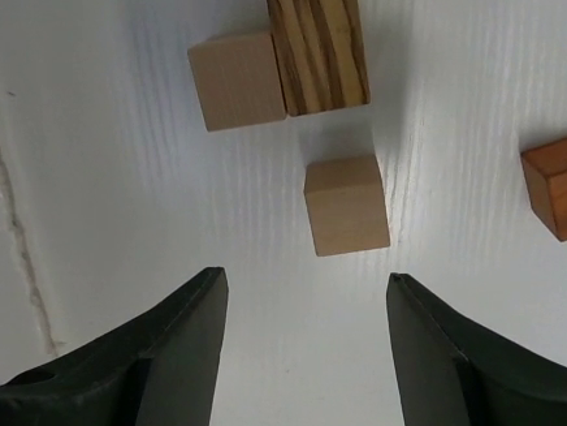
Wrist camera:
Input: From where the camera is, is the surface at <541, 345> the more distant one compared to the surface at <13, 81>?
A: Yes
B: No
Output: A
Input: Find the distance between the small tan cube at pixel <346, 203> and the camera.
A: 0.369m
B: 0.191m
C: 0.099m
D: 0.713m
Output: B
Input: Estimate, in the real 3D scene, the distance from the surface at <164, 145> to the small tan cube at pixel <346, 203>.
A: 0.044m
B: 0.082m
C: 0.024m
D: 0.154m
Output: B
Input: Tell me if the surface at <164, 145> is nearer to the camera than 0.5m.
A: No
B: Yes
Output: B
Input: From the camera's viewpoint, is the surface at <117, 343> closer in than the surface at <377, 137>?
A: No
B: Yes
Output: B
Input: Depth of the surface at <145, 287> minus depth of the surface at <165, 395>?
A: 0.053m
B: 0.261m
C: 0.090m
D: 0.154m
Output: D
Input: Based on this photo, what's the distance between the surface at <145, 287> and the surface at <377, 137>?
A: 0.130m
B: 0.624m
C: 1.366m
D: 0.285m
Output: A
